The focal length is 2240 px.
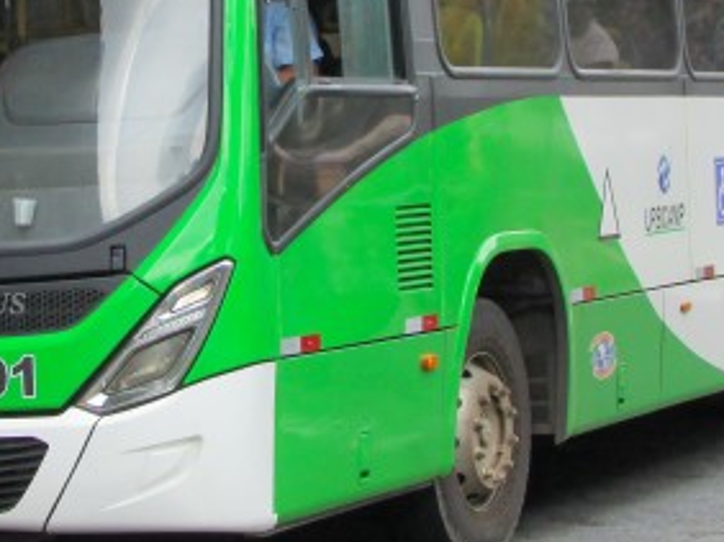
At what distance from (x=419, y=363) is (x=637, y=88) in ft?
8.03

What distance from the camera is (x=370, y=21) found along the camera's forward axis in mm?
7762

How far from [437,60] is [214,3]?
1.44 m

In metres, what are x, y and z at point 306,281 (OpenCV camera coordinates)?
(-0.18, 0.03, 7.25)

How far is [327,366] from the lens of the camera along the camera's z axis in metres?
7.36

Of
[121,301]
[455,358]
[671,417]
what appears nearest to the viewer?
[121,301]

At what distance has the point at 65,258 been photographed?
683cm

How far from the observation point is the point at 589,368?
9281 mm

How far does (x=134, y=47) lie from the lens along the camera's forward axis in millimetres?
6994

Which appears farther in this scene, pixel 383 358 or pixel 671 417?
pixel 671 417

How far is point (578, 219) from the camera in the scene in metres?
9.22

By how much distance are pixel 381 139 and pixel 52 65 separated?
49.6 inches

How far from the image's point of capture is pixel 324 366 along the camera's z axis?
7.35 metres

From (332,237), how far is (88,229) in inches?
36.6

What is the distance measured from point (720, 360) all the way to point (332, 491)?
3.86m

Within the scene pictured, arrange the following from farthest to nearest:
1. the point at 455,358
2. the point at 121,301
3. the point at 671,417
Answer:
the point at 671,417, the point at 455,358, the point at 121,301

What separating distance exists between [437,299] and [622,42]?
2174 millimetres

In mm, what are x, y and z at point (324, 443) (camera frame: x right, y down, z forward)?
(-122, 560, 7341)

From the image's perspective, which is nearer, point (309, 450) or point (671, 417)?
point (309, 450)

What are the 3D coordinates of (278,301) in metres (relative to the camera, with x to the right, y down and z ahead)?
(-0.26, 0.10, 7.07)

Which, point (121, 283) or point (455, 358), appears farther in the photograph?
point (455, 358)

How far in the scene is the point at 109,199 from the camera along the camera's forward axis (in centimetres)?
688

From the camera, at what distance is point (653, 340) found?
994cm
